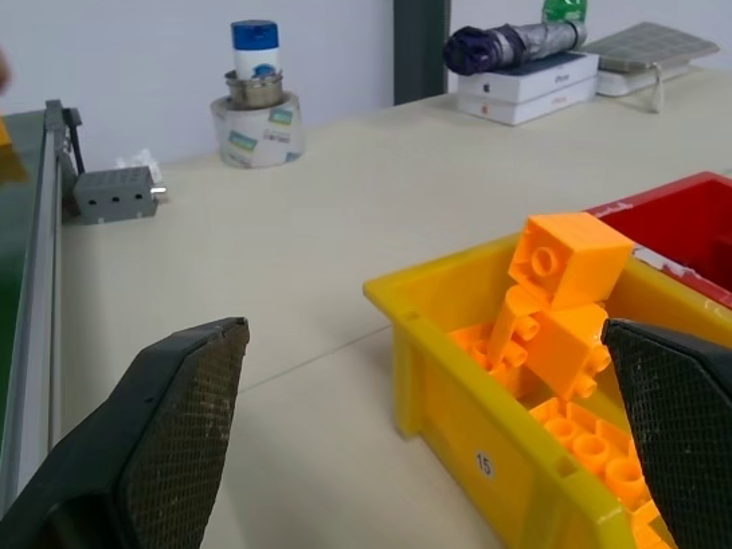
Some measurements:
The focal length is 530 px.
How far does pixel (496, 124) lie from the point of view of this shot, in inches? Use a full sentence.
From the lens, pixel (496, 124) is about 25.1 inches away.
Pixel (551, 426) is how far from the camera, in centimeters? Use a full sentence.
Seen from the camera, pixel (551, 426) lies at a depth of 21.2 centimeters.
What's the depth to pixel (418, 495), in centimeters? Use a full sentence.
Pixel (418, 495) sits 22.8 centimeters from the camera.
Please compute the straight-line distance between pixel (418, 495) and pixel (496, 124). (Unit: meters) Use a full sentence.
The direct distance between pixel (418, 495) and pixel (496, 124) works out to 0.514 meters.
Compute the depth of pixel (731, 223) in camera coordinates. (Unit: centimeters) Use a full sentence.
Pixel (731, 223) has a depth from the camera of 30.9 centimeters.
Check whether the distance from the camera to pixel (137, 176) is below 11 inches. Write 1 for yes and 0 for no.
0
